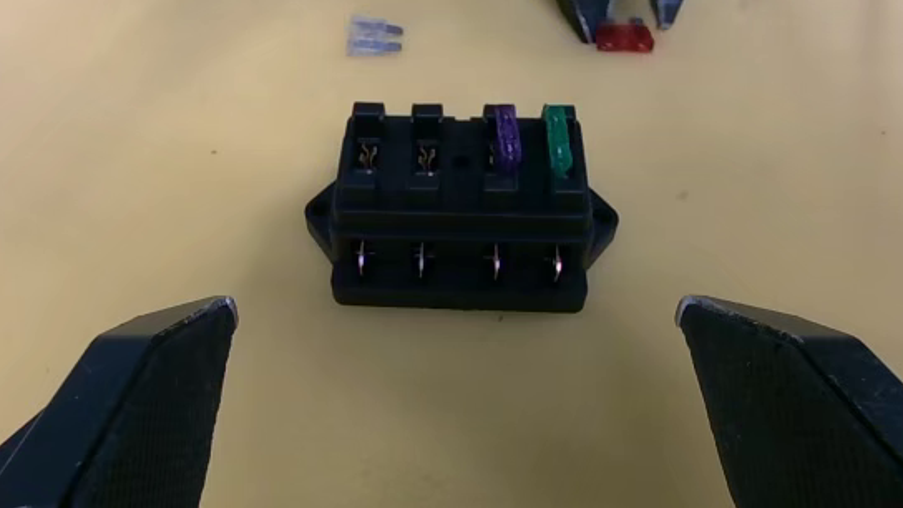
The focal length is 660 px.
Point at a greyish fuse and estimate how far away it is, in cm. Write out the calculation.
Position in the image: (375, 34)
Edge pixels: (347, 36), (402, 36)
Size in the image = 402 − 347 = 55 px
Physical size ≈ 2.0 cm
Depth = focal length × physical size ÷ size in the image = 660 × 2.0 ÷ 55 = 24.0 cm
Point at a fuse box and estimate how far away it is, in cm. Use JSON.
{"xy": [462, 208], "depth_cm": 15.5}
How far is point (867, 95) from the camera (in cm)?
20.7
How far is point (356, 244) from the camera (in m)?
0.16
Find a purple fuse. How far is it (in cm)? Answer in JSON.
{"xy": [500, 138], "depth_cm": 15.8}
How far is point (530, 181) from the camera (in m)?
0.16
